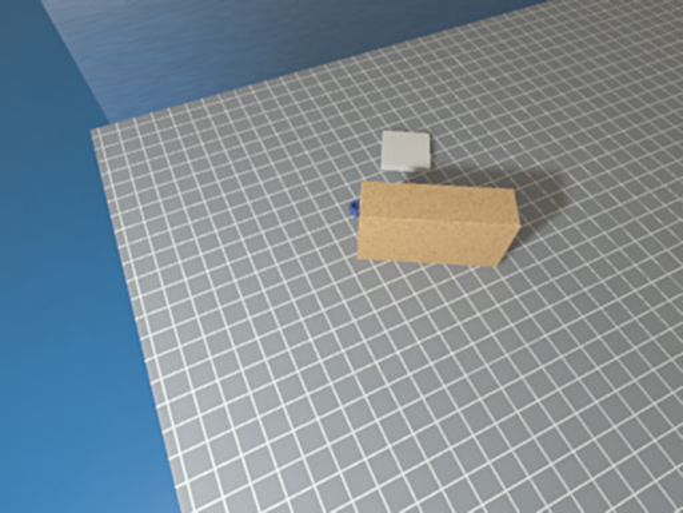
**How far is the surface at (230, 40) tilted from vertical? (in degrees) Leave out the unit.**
0

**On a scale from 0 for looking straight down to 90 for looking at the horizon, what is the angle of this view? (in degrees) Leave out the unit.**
32

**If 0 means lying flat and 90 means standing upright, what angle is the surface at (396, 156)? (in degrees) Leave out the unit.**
0

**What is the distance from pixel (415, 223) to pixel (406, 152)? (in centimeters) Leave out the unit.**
19.2

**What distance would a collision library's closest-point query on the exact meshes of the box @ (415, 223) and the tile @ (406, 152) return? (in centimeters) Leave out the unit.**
10.0

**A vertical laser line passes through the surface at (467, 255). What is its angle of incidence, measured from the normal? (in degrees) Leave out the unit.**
90

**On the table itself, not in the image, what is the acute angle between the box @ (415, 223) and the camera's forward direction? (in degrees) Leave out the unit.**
87

